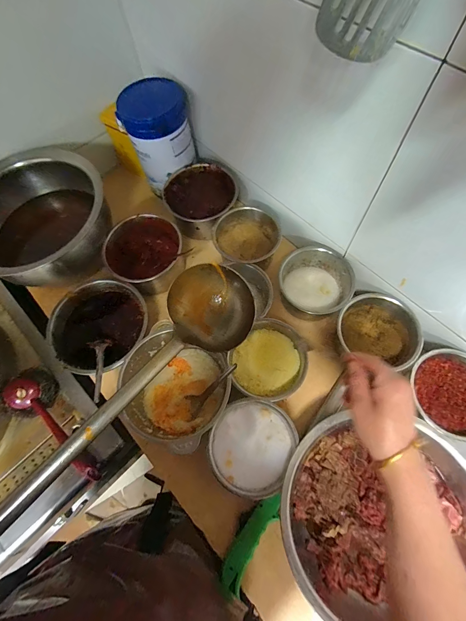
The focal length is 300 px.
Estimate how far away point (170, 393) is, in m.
0.464
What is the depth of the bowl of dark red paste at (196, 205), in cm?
64.8
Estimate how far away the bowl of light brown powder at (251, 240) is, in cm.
63.3
